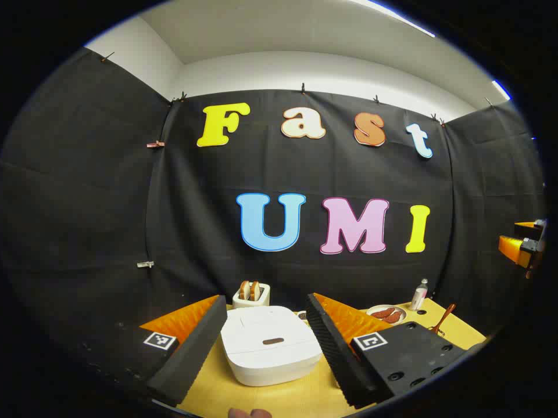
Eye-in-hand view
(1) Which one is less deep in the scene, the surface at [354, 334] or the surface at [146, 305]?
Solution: The nearer one is the surface at [354, 334].
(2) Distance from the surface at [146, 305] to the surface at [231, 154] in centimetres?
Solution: ~107.9 centimetres
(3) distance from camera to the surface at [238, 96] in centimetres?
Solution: The surface at [238, 96] sits about 94.5 centimetres away.
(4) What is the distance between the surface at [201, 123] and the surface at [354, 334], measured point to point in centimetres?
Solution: It comes to 118.3 centimetres.
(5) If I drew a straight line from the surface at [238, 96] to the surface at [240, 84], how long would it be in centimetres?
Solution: It comes to 14.7 centimetres.
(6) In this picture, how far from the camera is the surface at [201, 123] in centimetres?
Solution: Depth: 92.5 centimetres.
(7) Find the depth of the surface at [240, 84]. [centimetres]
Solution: Close to 95.8 centimetres.
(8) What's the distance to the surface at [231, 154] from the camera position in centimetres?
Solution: 91.5 centimetres or so.
